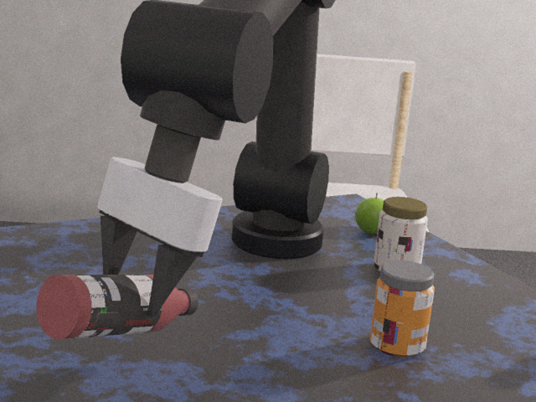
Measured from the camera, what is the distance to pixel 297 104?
1226 mm

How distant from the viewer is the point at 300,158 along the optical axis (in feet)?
4.149

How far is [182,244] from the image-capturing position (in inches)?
32.67

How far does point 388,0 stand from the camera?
10.563 ft

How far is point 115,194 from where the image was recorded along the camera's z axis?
0.883 m

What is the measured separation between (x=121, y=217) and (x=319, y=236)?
49.1 cm

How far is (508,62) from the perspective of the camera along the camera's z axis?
3.313m

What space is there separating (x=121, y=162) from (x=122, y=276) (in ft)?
0.381

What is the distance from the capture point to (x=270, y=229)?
1.299 m

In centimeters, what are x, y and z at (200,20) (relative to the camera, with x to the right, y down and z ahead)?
(-6.4, -17.0, 81.3)

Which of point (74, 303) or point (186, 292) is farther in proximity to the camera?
point (186, 292)

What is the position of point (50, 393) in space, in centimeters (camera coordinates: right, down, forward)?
(-22.2, 19.7, 88.2)

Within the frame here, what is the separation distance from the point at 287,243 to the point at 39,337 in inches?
16.35

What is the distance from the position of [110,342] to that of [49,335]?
0.180 m

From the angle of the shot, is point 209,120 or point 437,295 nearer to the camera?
point 209,120

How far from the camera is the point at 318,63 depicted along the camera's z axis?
2.527m

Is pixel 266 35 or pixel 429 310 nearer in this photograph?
pixel 266 35
